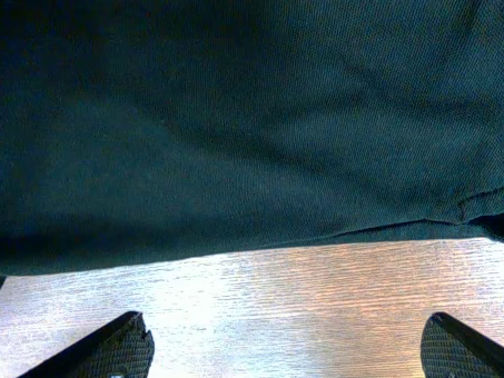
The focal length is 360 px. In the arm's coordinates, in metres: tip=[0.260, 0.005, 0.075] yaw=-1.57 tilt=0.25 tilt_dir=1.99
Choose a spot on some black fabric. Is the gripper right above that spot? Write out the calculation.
Black fabric: pixel (168, 129)
Spot straight below the gripper: (326, 187)
Error right in the picture ≈ -0.078 m
Error up in the picture ≈ 0.019 m
Picture right, in the arm's axes = (cos(yaw), sin(yaw)) = (cos(-1.57), sin(-1.57)) = (0.001, -1.000)
Picture up, in the arm's axes = (-sin(yaw), cos(yaw)) = (1.000, 0.001)
Move = error right × picture right + error up × picture up = -0.078 × (0.001, -1.000) + 0.019 × (1.000, 0.001) = (0.019, 0.078) m
New position = tip + move = (0.260, 0.005) + (0.019, 0.078) = (0.279, 0.083) m
Length of the move = √(0.019² + 0.078²) = 0.080 m
Lined up (within 0.02 m)? 0.080 ≥ 0.02, so no
